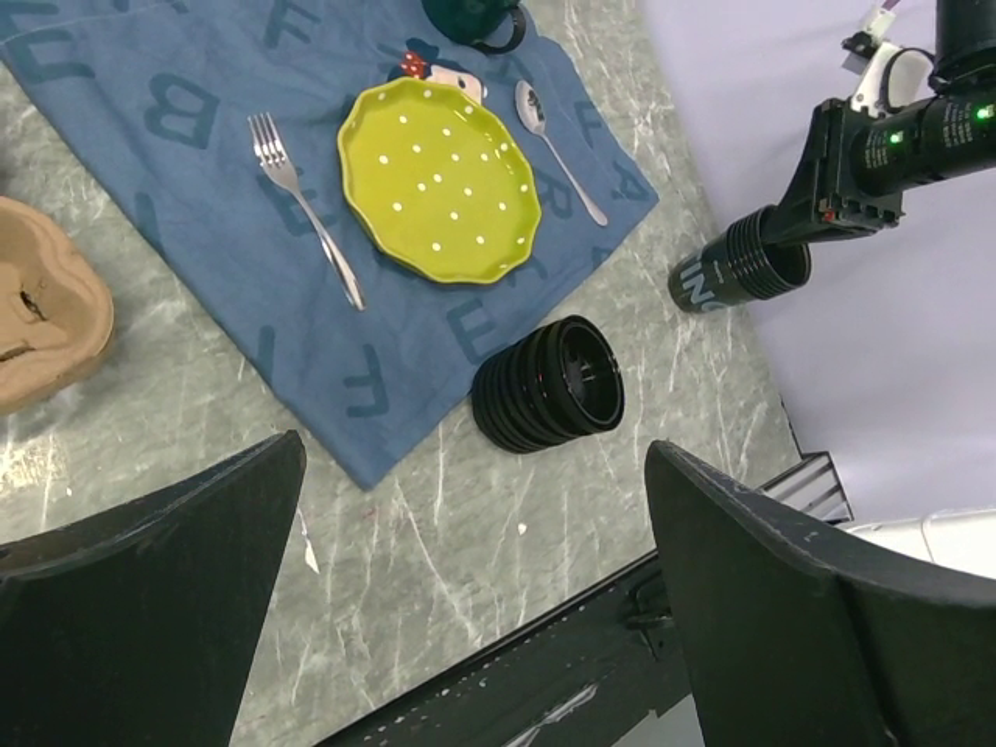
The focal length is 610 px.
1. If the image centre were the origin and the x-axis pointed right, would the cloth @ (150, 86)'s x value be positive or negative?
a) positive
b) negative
b
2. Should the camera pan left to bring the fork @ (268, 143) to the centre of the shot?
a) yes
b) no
a
